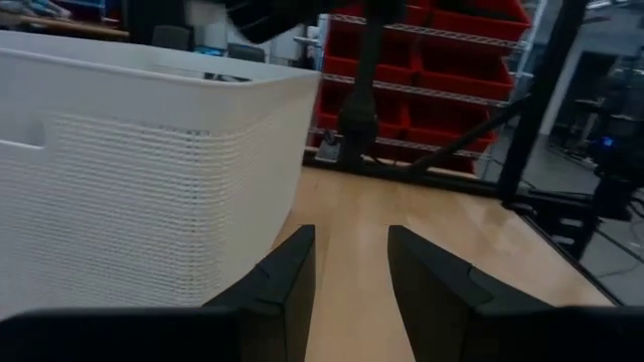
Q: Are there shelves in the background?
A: Yes, there are wire shelves in the background.
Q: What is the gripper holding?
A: The gripper isn't holding anything; there is nothing between its fingers.
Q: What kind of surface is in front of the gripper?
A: It is a light brown, wood-like tabletop.
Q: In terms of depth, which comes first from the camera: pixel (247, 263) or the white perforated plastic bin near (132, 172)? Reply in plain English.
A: In the depth comparison of pixel (247, 263) and the white perforated plastic bin near (132, 172), the closer one is the white perforated plastic bin near (132, 172).
